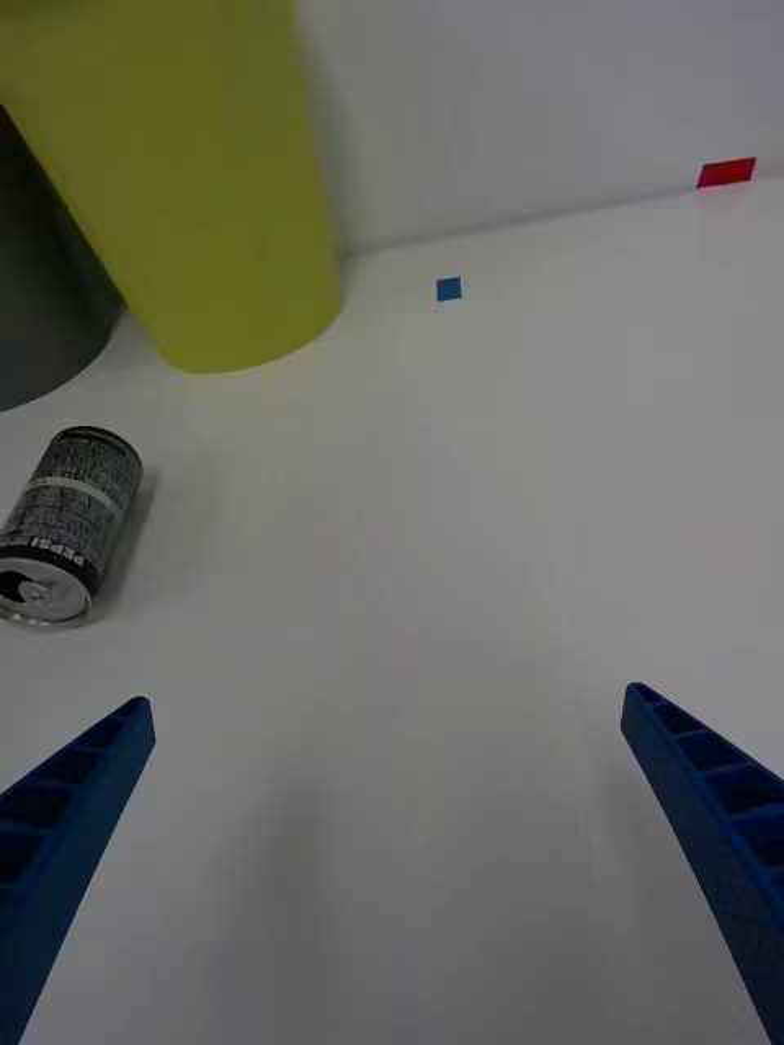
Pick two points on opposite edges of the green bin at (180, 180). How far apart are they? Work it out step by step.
Real size: about 16.4 cm
Edges: (61, 195), (315, 151)
Size in pixels = sqrt((315 - 61)^2 + (195 - 151)^2) = 258 px
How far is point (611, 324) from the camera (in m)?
0.424
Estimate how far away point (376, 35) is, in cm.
47.2
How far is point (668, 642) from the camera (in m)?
0.252
